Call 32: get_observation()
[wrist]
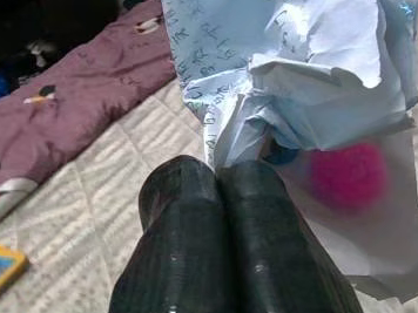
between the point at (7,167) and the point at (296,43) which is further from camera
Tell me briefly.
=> The point at (7,167) is more distant.
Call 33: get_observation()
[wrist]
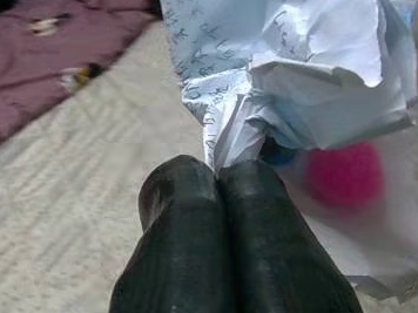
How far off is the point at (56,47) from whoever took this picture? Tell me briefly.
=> About 43.8 inches from the camera.
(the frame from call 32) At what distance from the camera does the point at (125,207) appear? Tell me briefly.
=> About 23.6 inches.
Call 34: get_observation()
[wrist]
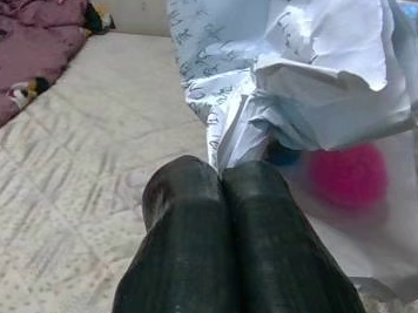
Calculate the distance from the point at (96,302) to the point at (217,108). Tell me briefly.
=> I'd say 19.5 inches.
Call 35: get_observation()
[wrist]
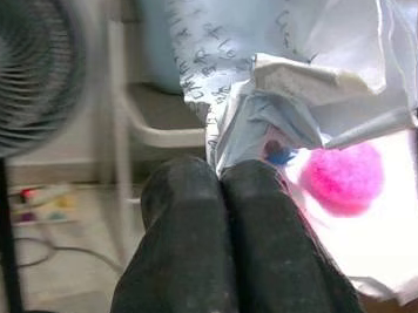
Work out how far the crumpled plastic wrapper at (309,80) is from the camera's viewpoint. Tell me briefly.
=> It's about 4.3 inches away.
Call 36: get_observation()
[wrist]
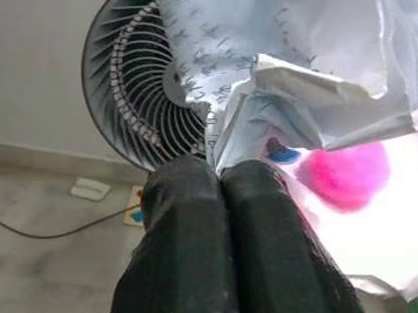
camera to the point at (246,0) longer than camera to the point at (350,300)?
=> yes
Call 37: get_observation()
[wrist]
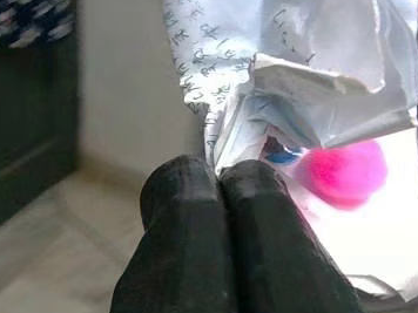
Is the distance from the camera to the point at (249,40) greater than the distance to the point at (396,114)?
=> yes
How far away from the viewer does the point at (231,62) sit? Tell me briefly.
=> The depth is 5.0 inches.
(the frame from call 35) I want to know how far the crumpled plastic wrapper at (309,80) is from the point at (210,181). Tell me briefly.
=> Around 1.5 inches.
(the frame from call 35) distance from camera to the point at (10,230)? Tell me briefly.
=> Maybe 29.4 inches.
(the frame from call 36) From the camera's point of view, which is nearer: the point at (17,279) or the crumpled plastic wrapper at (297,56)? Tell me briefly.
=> The crumpled plastic wrapper at (297,56).
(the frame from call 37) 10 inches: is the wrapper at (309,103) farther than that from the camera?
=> no
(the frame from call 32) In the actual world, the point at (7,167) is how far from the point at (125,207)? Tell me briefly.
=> About 9.2 inches.
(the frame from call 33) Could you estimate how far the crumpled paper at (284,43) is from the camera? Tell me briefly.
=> 4.9 inches from the camera.
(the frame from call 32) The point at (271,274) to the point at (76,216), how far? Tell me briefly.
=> approx 22.6 inches
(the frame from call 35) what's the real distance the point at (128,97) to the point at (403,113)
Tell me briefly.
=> roughly 45.1 inches
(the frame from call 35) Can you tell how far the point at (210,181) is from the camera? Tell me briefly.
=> Close to 3.4 inches.
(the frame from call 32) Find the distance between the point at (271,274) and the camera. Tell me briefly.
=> Maybe 2.5 inches.
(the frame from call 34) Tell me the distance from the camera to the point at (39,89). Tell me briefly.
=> About 40.9 inches from the camera.
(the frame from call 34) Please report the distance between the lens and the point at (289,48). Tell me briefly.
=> 5.0 inches, roughly.
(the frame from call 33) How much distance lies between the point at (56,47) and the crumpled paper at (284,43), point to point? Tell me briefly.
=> About 42.7 inches apart.
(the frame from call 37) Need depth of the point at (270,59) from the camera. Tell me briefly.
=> That's 4.4 inches.
